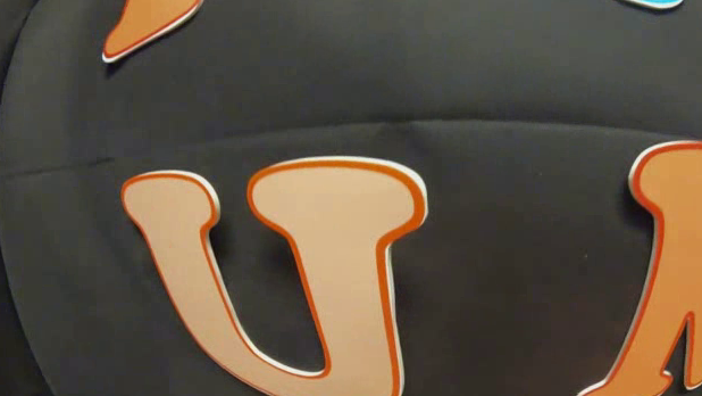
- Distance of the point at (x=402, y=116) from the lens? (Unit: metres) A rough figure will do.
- About 0.26 meters
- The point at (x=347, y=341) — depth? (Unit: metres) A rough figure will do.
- About 0.29 meters
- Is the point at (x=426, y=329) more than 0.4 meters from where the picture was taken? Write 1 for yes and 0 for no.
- 0
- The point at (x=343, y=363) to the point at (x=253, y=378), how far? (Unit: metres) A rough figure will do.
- About 0.13 meters
